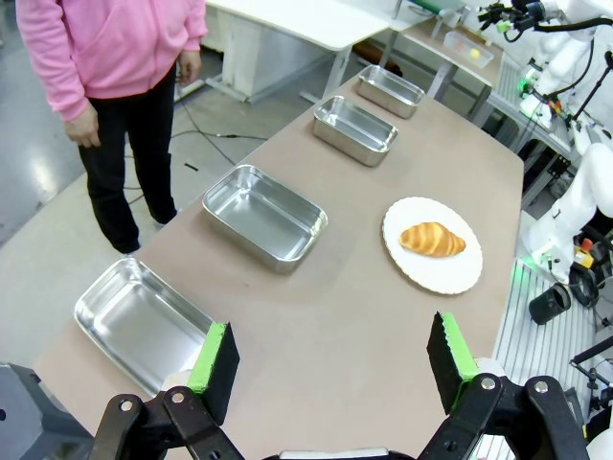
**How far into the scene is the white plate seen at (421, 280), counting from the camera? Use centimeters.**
58.8 cm from the camera.

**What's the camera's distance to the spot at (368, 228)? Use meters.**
That's 0.645 m.

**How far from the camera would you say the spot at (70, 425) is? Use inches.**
Its depth is about 28.4 in.

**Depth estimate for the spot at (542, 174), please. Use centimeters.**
The camera is 164.0 cm from the spot at (542, 174).

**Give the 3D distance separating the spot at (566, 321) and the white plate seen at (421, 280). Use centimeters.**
They're about 64.7 cm apart.

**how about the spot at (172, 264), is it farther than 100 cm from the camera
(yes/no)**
no

